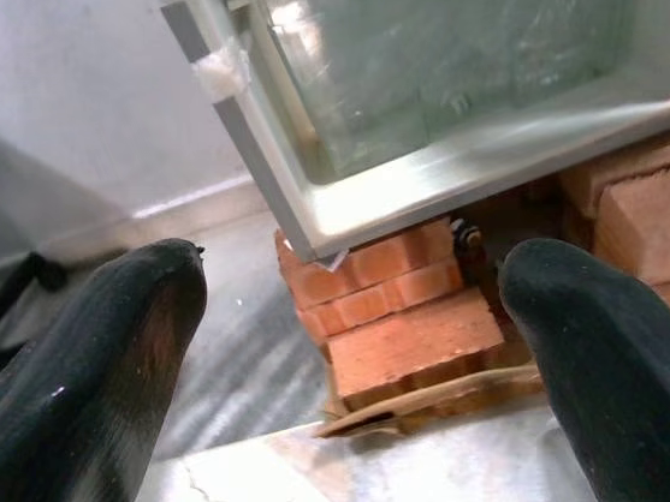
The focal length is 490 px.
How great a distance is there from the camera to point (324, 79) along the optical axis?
1.585 ft

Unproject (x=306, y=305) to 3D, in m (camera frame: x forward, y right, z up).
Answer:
(0.589, -0.035, -0.065)

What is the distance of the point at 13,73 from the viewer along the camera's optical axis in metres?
0.782

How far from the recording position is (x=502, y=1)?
1.516 feet

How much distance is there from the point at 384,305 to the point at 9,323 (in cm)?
78.2

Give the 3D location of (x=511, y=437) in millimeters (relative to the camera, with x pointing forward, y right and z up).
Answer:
(538, 190, -201)

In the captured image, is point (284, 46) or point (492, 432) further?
point (492, 432)

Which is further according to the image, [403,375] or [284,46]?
[403,375]

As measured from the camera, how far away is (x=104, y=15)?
29.01 inches

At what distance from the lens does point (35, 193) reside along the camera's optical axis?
91.8 centimetres

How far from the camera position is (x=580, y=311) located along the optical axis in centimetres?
7.7

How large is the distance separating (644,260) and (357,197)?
0.275 meters

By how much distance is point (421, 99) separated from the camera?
517 mm

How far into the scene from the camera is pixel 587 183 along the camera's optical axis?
0.525 metres

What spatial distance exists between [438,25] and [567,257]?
44.3 centimetres

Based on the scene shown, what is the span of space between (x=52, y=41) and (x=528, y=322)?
34.93 inches

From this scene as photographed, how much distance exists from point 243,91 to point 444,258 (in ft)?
1.000

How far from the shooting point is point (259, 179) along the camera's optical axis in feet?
1.474

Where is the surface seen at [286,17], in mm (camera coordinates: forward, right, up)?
(434, -43, 209)

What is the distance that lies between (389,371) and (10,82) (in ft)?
2.482
